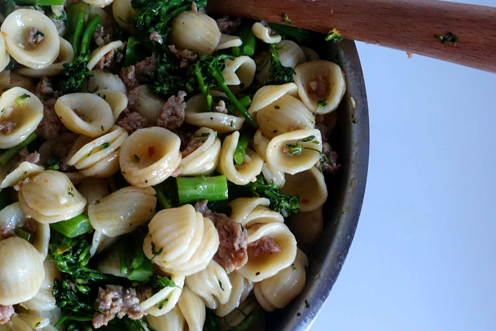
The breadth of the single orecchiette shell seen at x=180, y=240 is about 1.9 cm.
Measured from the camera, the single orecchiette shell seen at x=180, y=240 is 17.0 cm away.
